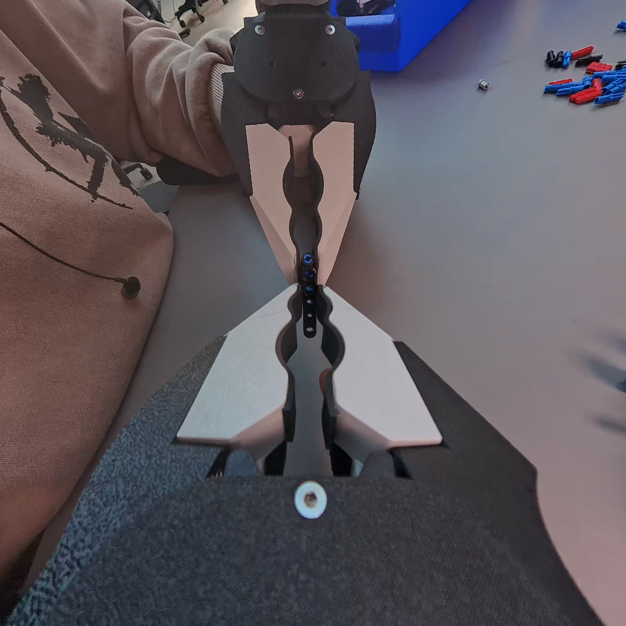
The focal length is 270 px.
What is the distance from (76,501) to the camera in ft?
0.621

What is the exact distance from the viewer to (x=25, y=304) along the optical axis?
174mm

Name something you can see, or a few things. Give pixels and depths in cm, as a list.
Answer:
- blue box (391, 43): 27.9 cm
- thin black beam (309, 317): 14.6 cm
- blue pin (308, 258): 15.6 cm

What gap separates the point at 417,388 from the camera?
3.01 inches

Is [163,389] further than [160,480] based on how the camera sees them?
Yes

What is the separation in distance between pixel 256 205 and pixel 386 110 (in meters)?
0.226

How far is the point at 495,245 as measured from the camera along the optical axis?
181 mm

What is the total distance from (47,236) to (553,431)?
1.073 ft

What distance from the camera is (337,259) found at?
21.6 centimetres

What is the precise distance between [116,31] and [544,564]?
1.471 ft

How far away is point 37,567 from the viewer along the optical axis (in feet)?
0.576

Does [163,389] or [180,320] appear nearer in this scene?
[163,389]

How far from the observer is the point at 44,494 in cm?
17.4

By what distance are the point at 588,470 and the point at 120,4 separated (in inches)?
20.12

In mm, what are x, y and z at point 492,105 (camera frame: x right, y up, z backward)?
(161, 186, -240)

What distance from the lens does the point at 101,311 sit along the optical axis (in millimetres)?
210

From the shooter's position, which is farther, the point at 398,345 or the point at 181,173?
the point at 181,173

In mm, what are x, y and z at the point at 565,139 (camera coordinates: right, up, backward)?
(189, 130, -201)
